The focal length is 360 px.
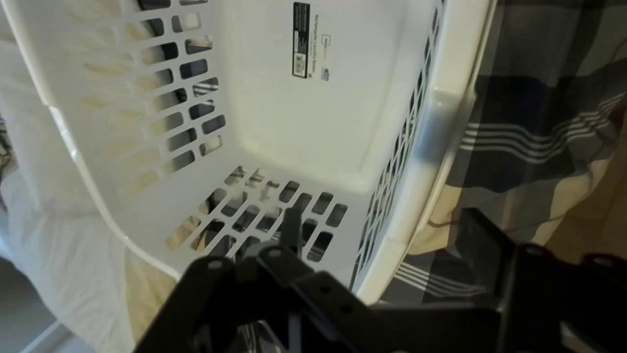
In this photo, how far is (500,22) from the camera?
1.343 ft

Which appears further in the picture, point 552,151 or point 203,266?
point 552,151

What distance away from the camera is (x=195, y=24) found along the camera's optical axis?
0.525m

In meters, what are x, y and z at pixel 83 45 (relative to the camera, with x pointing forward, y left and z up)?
(0.402, 0.259, 0.148)

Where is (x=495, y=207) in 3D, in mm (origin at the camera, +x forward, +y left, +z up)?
(519, -260, -41)

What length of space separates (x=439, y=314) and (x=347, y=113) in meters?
0.468

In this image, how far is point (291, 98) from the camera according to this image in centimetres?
56.9

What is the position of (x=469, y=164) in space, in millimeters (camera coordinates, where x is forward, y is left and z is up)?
(502, -215, 19)

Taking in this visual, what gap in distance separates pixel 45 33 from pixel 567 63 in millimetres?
566

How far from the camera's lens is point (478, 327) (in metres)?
0.089

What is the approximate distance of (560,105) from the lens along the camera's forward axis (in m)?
0.440

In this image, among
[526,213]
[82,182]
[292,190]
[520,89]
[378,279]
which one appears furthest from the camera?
[82,182]

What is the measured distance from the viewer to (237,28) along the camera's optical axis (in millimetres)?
542

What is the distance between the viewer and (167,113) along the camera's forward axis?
0.548m

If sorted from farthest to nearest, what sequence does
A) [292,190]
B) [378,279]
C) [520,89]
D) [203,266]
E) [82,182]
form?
[82,182] > [292,190] > [520,89] > [378,279] > [203,266]

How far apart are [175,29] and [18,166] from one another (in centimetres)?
62.0

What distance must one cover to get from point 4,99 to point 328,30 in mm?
643

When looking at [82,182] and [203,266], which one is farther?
[82,182]

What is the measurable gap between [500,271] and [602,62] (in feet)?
1.439

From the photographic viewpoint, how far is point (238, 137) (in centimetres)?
65.8

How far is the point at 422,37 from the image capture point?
0.447 m

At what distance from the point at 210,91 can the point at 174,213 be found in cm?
21.0

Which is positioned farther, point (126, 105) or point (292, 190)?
point (292, 190)
